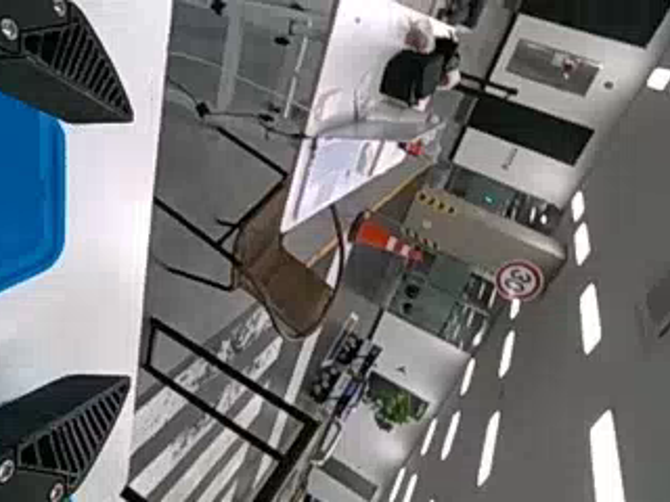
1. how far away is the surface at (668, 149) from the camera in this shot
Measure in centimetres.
548.0 centimetres
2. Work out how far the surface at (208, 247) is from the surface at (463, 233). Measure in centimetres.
641.8 centimetres
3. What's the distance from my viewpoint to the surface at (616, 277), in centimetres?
510.2 centimetres
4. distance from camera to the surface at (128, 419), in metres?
0.763 metres
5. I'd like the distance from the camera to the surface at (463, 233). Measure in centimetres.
813.5 centimetres
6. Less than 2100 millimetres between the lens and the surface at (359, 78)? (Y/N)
Y
